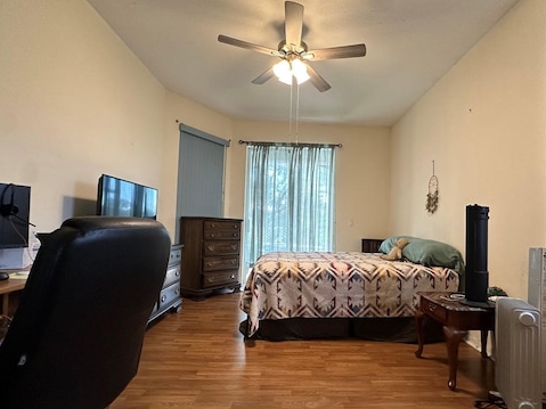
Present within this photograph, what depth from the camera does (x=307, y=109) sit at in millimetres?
4519

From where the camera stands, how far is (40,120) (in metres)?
2.22

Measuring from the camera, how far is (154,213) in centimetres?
354

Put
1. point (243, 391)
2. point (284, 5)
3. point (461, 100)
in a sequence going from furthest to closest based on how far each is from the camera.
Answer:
point (461, 100) → point (284, 5) → point (243, 391)

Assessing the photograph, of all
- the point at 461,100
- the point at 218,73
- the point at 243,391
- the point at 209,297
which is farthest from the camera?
the point at 209,297

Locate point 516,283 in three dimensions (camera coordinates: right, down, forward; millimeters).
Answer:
(1739, 559, 2009)

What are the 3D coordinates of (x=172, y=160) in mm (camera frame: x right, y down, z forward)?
(-1306, -585, 4308)

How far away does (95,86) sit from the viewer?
281 cm

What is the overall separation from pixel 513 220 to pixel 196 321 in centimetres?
296

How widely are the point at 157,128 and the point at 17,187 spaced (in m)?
2.42

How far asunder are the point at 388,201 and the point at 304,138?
1720mm

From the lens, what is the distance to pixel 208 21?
2.67 m

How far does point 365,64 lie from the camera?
10.3ft

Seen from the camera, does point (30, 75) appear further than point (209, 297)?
No

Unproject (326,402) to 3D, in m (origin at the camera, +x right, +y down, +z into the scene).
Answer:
(0.31, 1.14, 1.71)

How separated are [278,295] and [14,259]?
5.83 ft

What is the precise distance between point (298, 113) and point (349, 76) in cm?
135

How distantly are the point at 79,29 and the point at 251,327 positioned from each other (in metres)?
2.68

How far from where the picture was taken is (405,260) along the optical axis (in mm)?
3150

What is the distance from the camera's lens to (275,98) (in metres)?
4.18

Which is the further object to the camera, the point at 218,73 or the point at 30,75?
the point at 218,73

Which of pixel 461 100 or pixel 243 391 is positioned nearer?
pixel 243 391

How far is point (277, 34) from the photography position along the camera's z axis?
2776mm
